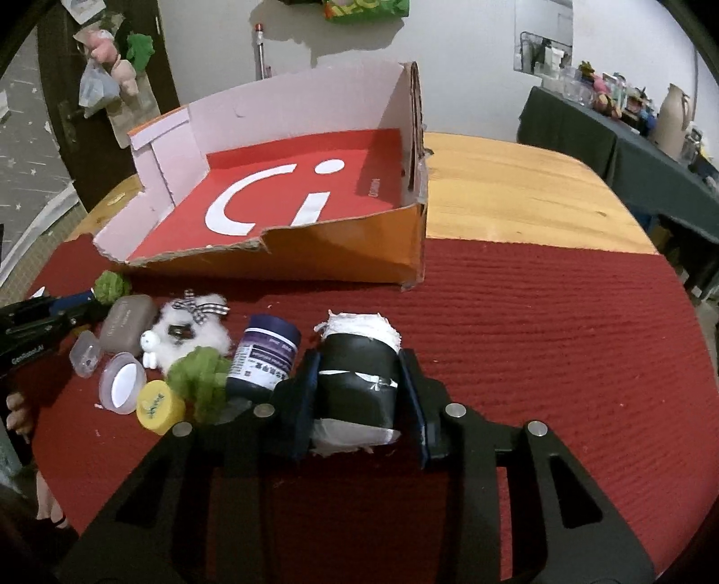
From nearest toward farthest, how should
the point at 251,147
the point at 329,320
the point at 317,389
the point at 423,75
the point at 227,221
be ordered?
1. the point at 317,389
2. the point at 329,320
3. the point at 227,221
4. the point at 251,147
5. the point at 423,75

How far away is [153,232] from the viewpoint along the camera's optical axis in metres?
0.24

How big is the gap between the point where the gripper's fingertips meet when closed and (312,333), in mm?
32

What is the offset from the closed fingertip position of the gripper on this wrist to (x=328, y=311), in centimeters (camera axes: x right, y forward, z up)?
(-1.7, 2.6, 2.3)

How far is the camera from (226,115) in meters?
0.27

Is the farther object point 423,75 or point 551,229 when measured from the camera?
point 423,75

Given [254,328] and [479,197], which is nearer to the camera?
[254,328]

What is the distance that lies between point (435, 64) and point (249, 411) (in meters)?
1.32

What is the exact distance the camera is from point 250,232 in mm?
209

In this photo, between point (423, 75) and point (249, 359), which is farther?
point (423, 75)

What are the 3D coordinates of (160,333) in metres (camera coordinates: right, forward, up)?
(-0.117, 0.134, -0.028)

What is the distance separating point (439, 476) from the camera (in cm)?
9.1

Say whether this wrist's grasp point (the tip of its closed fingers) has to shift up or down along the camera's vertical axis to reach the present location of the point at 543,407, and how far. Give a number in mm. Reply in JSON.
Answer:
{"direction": "down", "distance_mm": 22}

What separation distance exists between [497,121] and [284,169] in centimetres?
120.3

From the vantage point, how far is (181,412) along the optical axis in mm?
113

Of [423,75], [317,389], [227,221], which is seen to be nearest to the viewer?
[317,389]

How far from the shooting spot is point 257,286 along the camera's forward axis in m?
0.17

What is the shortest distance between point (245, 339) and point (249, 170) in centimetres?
26.4

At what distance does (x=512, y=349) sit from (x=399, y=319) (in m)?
0.06

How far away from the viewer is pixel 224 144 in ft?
0.98

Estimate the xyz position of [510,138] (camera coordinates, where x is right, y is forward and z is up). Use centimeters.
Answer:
(73.4, 104.2, 71.1)

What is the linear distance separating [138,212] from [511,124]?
1401 mm

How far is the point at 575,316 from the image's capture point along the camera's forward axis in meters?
0.13

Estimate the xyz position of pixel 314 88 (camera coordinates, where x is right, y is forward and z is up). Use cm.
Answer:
(-4.6, 24.6, 21.8)

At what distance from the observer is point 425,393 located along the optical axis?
0.09 metres

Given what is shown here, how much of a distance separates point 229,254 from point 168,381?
72 mm

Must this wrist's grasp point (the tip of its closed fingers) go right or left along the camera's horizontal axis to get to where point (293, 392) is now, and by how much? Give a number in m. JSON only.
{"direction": "left", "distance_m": 0.022}
